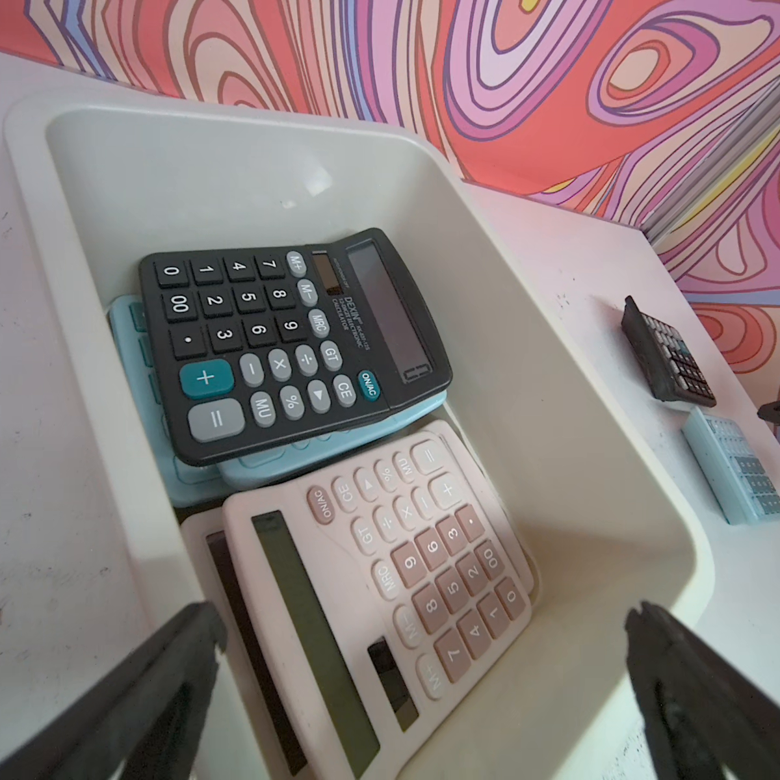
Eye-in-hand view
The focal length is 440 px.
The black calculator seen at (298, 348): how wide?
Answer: 15.1cm.
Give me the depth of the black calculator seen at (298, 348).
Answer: 23.4cm.
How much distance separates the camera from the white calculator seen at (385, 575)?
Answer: 20.7cm.
